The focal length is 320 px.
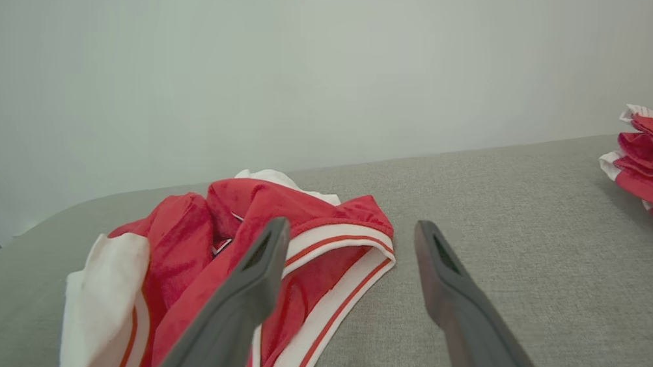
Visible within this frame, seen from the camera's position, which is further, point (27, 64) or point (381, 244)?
point (27, 64)

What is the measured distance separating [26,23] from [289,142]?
2.056 ft

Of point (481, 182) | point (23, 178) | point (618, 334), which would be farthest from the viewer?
point (23, 178)

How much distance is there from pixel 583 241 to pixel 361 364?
182 millimetres

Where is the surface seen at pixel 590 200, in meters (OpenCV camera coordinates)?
(0.224, 0.014, 0.251)

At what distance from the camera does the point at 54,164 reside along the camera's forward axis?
920mm

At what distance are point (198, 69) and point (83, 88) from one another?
1.008ft

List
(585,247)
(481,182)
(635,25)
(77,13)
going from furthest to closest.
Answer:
(77,13), (635,25), (481,182), (585,247)

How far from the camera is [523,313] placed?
17.9cm

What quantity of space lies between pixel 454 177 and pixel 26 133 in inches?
42.55

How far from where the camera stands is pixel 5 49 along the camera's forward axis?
2.615 ft

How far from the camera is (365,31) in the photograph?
604 mm

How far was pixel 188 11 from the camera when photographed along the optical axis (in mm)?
670

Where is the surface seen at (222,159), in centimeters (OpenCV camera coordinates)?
(-24.4, -5.6, 79.5)

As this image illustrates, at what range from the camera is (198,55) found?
703 millimetres

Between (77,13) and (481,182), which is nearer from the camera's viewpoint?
(481,182)

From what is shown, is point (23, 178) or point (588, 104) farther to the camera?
point (23, 178)

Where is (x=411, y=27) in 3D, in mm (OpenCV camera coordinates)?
(152, -277, 582)

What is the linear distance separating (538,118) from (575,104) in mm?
65

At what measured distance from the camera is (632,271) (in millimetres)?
183

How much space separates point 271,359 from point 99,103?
2.770 ft

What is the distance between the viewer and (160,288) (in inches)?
9.20

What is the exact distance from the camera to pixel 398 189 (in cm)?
34.7
